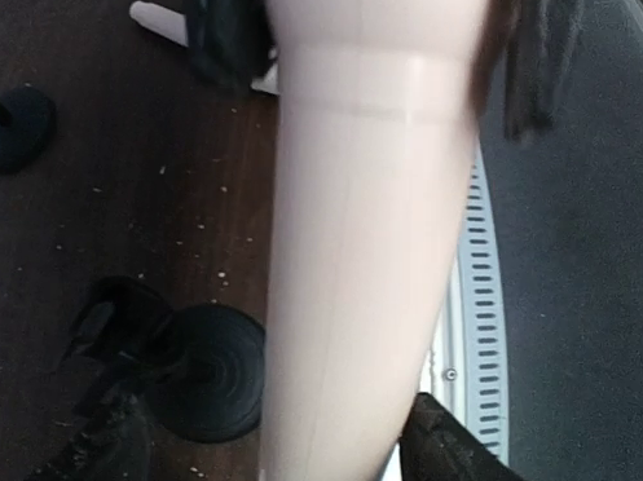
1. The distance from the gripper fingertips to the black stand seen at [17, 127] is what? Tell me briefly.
The black stand seen at [17, 127] is located 17.7 inches from the end effector's fingertips.
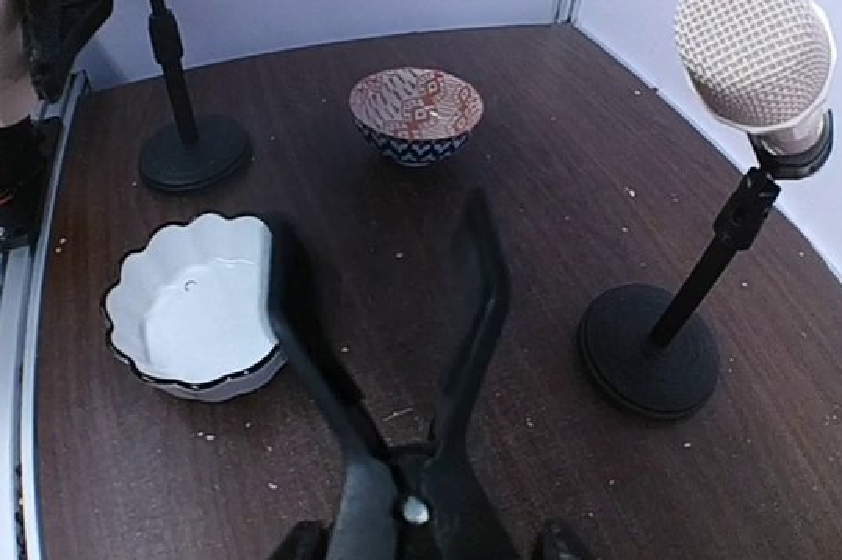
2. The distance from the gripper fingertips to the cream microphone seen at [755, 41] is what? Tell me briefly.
The cream microphone seen at [755, 41] is located 5.4 inches from the end effector's fingertips.
